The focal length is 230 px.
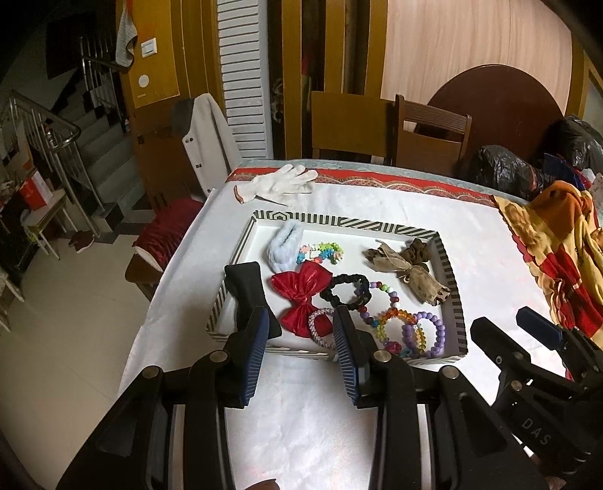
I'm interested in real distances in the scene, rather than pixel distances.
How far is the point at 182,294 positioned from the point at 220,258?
0.288 feet

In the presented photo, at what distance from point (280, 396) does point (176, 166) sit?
1010 mm

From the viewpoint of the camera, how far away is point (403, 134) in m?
0.782

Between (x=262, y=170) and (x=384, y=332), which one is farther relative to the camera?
(x=262, y=170)

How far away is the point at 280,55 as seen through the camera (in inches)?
31.39

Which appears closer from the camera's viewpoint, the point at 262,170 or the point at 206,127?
the point at 262,170

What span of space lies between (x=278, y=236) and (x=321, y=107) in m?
0.782

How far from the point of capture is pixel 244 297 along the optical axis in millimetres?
273

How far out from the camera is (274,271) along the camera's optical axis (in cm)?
33.6

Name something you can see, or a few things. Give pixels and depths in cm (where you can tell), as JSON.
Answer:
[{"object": "striped tray", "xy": [339, 221], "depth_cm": 38.1}, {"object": "white-covered table", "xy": [377, 210], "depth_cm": 45.0}, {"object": "red bow", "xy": [301, 297], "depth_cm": 29.4}, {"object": "multicoloured bead bracelet", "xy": [381, 301]}, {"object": "black scrunchie", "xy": [345, 290], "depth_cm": 32.5}, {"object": "fluffy pale-blue band", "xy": [285, 245]}]

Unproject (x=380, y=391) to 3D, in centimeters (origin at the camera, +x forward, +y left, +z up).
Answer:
(6.7, -2.7, -4.8)

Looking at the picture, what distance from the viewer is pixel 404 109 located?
28.38 inches

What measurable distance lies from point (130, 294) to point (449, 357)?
1.581m

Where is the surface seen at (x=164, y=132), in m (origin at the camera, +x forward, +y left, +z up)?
(0.770, 0.592, 0.517)

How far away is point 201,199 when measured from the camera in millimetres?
1003

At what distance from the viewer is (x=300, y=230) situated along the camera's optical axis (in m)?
0.349

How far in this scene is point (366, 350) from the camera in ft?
0.277

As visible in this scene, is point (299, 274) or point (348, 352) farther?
point (299, 274)
